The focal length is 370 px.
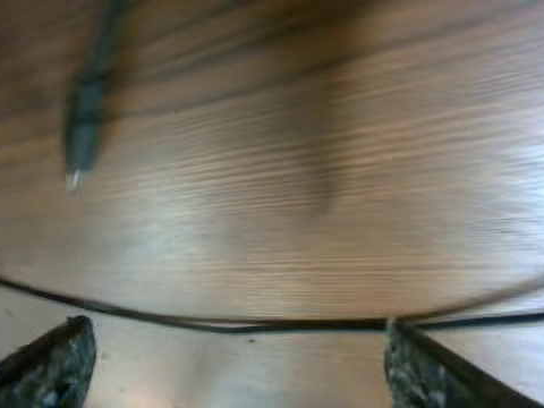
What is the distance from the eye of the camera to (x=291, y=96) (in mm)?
97

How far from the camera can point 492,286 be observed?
0.406 ft

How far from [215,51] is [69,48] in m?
0.045

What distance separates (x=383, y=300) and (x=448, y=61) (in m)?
0.089

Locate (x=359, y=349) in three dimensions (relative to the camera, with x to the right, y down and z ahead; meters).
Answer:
(0.039, 0.065, 0.168)

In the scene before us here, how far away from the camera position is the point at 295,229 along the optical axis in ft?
0.420

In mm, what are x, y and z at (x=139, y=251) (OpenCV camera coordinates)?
(-59, 21, 159)

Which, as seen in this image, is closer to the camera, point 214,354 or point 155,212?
point 155,212

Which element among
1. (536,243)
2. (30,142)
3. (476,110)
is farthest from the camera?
(30,142)

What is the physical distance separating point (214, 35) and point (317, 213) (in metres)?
0.062

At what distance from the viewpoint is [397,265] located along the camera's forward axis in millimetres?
128

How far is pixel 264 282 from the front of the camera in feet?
0.500

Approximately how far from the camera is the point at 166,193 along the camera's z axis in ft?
0.430

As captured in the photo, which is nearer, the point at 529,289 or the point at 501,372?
the point at 529,289

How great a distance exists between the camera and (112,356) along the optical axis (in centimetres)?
25.5

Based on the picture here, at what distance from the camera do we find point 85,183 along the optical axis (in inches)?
5.44

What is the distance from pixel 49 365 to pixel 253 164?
0.241ft
